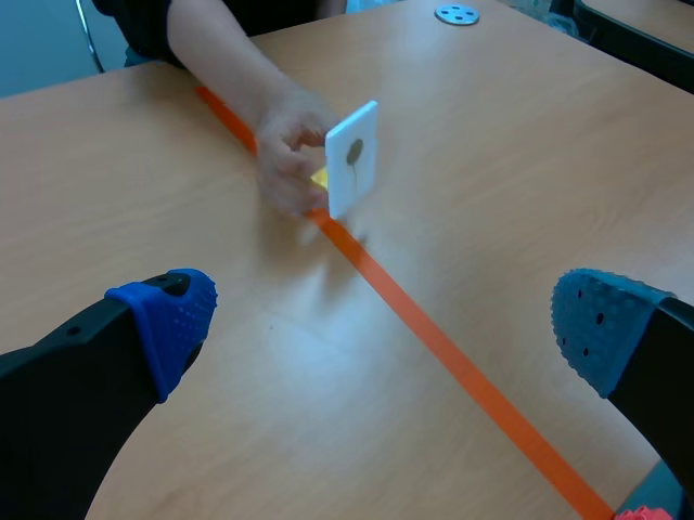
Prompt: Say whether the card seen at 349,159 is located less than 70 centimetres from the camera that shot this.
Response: yes

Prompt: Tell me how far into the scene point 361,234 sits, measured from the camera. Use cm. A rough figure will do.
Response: 39 centimetres

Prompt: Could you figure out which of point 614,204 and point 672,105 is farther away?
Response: point 672,105

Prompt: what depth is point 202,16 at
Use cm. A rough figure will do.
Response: 44 centimetres

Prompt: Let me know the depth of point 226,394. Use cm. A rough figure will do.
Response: 30 centimetres

